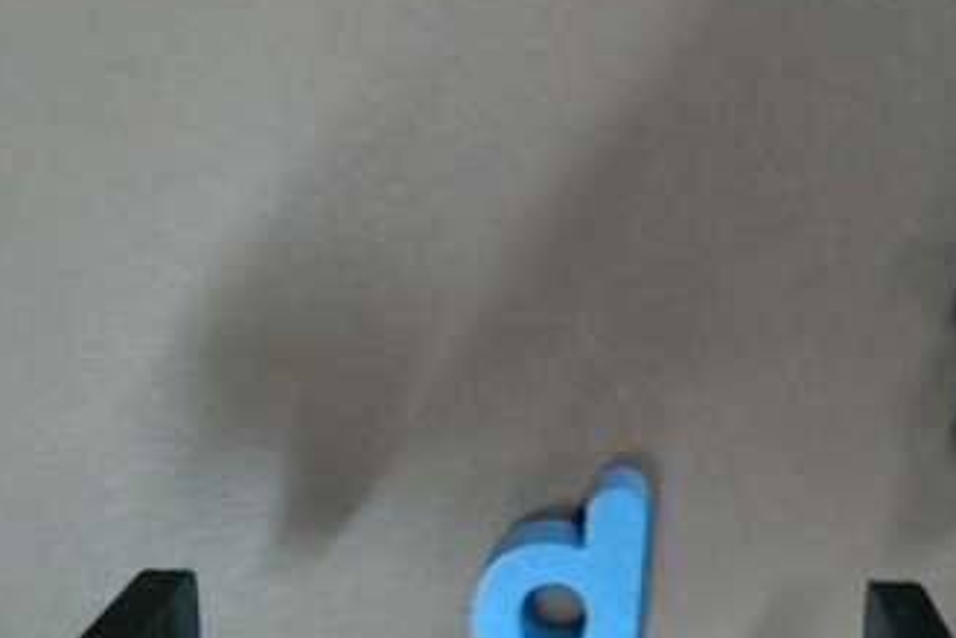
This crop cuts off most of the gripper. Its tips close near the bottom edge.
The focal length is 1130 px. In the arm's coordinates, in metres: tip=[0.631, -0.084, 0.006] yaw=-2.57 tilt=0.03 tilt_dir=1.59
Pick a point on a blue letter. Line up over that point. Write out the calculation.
Blue letter: pixel (598, 557)
Going straight down, the gripper lands at: (535, 621)
Offset right in the image ~ 0.010 m
Offset up in the image ~ 0.010 m
Image right, in the arm's axes = (cos(yaw), sin(yaw)) = (cos(-2.57), sin(-2.57)) = (-0.841, -0.541)
Image up, in the arm's axes = (-sin(yaw), cos(yaw)) = (0.541, -0.841)
Move = offset right * image right + offset up * image up = 0.010 * (-0.841, -0.541) + 0.010 * (0.541, -0.841) = (-0.003, -0.014) m
Target = tip + move = (0.631, -0.084) + (-0.003, -0.014) = (0.628, -0.098) m
Length of the move = sqrt((-0.003)**2 + (-0.014)**2) = 0.014 m
Lined up already (within 0.02 m)? 0.014 < 0.02, so yes
